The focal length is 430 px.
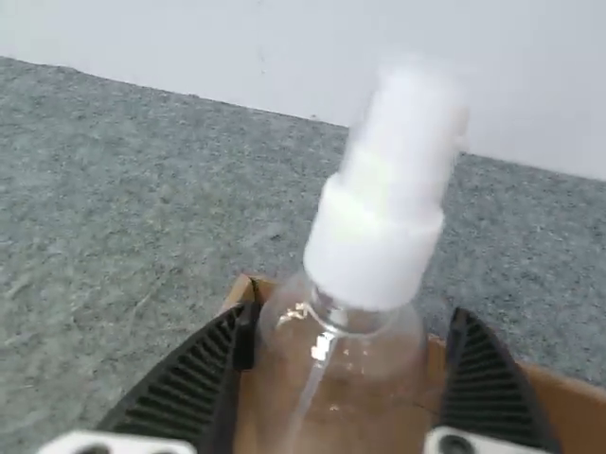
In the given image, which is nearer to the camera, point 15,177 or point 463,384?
point 463,384

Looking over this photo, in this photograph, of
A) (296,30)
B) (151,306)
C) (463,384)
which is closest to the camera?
(463,384)

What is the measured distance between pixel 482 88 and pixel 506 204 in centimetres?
7.7

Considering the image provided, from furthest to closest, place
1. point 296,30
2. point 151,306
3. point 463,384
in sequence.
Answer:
point 296,30 → point 151,306 → point 463,384

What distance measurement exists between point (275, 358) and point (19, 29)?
38.9 cm

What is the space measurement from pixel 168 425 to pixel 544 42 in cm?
27.2

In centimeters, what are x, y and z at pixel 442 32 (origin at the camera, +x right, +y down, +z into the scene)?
(7.9, -11.8, 25.9)

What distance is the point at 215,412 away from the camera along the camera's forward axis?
87 millimetres

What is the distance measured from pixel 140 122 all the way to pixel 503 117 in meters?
0.246

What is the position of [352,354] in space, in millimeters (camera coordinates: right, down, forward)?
(10, 32, 109)

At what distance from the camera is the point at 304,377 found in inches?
4.42

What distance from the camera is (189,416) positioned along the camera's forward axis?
84 mm

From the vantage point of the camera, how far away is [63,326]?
19.5 cm

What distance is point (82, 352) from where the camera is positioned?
0.617ft

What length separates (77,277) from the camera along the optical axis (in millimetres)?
212

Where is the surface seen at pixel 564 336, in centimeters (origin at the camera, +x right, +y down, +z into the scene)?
(12.2, 5.2, 20.6)

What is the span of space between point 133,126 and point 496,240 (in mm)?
244

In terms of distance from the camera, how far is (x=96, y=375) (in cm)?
18.2

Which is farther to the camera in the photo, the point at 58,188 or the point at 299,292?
the point at 58,188

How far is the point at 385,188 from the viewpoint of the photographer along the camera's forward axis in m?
0.090

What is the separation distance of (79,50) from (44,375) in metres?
0.280

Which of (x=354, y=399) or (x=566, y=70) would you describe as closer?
(x=354, y=399)

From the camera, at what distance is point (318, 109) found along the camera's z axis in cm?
32.5
